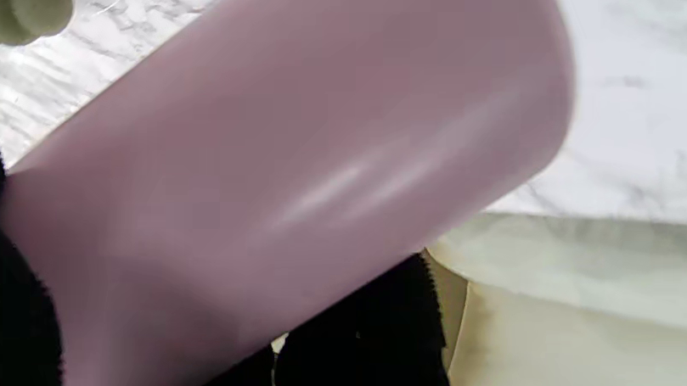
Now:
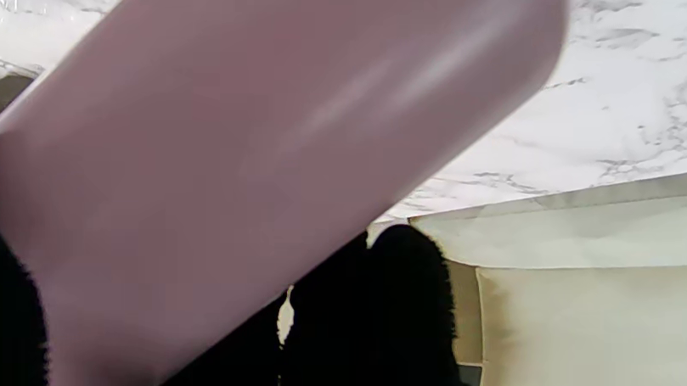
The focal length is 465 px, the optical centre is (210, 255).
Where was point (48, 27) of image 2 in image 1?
out of view
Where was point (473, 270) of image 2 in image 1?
[465, 283]
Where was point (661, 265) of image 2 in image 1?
[650, 320]
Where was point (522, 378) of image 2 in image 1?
out of view
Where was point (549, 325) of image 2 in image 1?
[523, 352]
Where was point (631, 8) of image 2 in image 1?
out of view
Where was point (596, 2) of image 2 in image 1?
out of view
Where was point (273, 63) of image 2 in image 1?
out of view
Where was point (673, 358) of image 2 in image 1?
out of view
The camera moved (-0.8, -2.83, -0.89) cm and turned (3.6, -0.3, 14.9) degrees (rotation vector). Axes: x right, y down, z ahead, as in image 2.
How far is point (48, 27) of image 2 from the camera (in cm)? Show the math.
Match in image 1: out of view, so can't triangulate
Estimated depth ≈ 22.5 cm
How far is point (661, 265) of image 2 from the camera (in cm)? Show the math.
Match in image 1: (650, 320)
Lens distortion: too large to triangulate
Estimated depth ≈ 40.1 cm
